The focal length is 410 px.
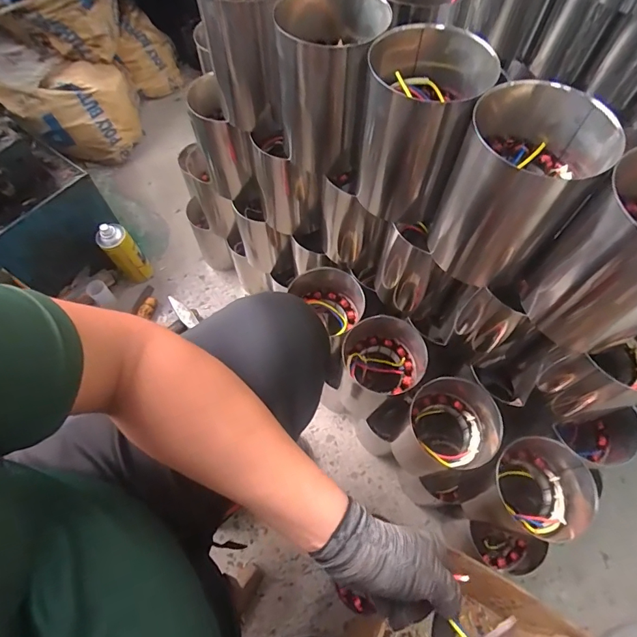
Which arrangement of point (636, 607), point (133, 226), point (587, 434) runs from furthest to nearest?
point (133, 226) → point (636, 607) → point (587, 434)

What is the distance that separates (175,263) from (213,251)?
0.11 meters

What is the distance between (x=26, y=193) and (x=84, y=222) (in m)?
0.10

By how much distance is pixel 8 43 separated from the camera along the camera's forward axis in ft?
3.19

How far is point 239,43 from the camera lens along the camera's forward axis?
512mm

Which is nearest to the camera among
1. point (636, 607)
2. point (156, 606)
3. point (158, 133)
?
point (156, 606)

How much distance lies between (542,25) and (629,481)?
0.94 meters

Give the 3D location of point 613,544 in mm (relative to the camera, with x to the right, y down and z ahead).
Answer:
(533, 408, 735)

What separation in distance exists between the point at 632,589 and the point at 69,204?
1264 millimetres

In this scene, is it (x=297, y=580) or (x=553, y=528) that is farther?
(x=297, y=580)

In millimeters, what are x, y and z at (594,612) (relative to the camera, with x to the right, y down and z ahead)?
(491, 523, 723)

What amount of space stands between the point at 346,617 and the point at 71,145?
123.9 centimetres

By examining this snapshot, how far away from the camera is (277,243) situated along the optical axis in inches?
32.36

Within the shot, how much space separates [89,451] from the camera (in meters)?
0.41

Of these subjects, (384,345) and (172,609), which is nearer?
(172,609)

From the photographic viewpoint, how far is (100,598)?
0.28 metres

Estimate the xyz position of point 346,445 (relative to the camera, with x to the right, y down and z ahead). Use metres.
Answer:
(0.058, 0.261, 0.835)

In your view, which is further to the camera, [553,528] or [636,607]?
[636,607]

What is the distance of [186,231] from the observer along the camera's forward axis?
106.7cm

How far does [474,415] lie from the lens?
0.61 metres

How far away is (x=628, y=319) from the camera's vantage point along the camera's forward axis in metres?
0.38

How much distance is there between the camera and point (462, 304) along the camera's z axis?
56.1 centimetres

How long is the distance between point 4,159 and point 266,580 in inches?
34.50
